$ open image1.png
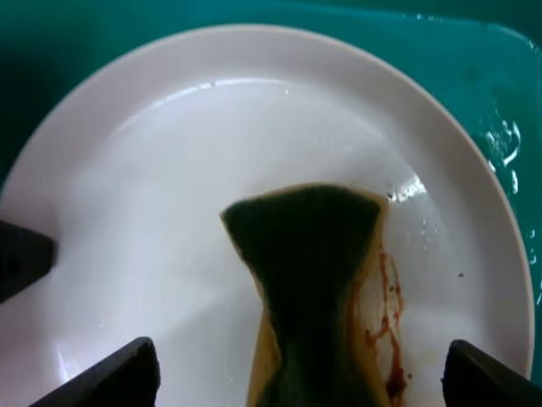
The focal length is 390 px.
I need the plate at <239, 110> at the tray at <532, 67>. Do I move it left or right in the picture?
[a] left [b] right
[b] right
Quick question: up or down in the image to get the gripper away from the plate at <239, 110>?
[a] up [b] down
[b] down
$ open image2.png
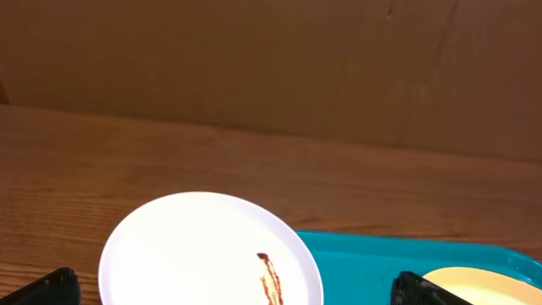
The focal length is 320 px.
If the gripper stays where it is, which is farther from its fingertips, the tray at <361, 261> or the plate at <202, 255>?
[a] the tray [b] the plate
[a] the tray
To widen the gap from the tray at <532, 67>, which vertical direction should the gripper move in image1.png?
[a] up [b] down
[b] down
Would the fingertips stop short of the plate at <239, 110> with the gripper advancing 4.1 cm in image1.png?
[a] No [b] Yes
[b] Yes
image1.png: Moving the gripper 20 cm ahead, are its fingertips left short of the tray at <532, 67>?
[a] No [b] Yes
[a] No
